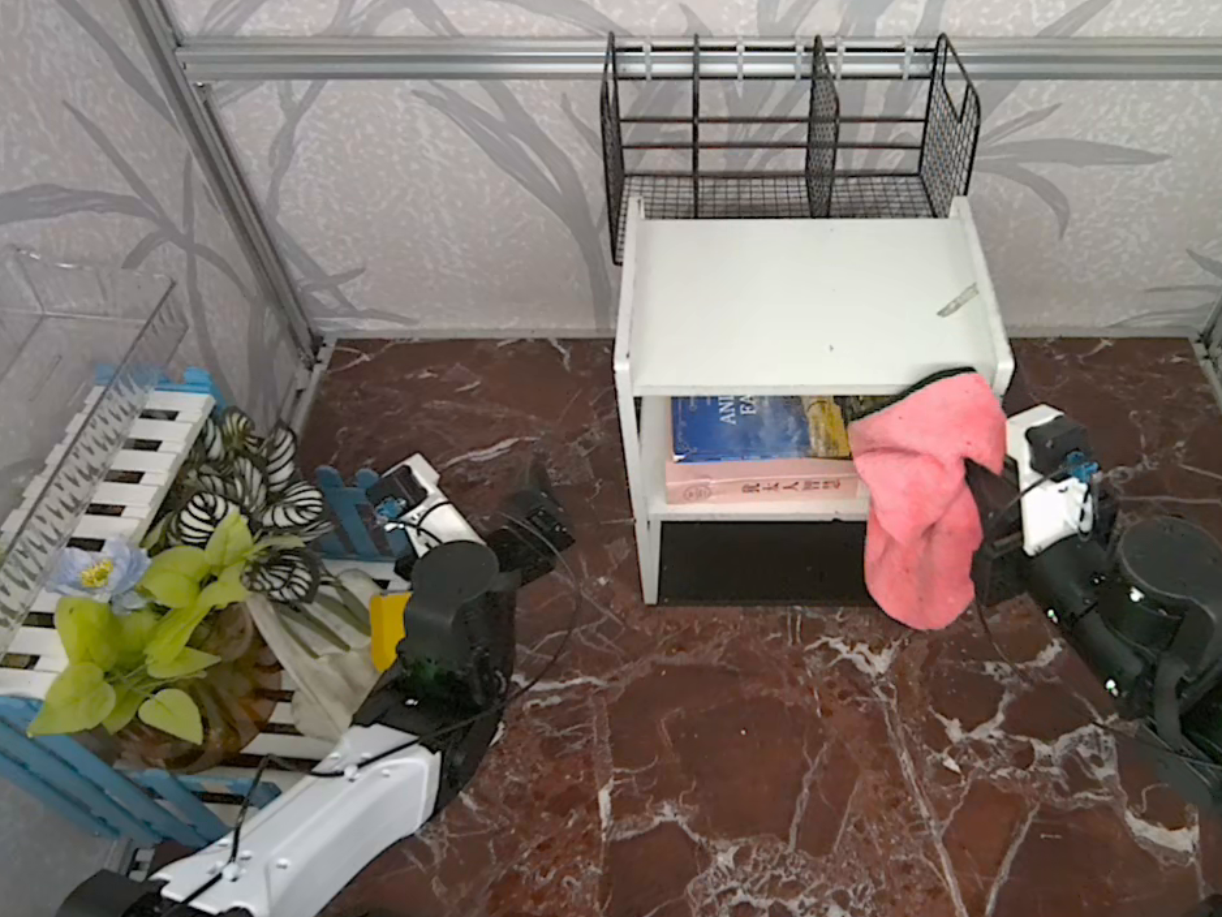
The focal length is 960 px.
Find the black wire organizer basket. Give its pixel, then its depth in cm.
(890, 121), 104.8 cm
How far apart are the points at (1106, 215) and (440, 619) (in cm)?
91.1
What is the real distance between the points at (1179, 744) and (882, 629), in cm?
45.0
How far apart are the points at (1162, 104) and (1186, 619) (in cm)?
71.3
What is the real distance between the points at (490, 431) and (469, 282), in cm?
20.5
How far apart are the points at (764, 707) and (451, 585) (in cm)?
39.9
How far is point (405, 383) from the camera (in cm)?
119.7
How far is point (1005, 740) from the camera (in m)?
0.901
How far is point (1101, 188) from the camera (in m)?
1.117
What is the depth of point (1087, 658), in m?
0.598
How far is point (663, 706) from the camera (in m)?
0.925
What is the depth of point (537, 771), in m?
0.883
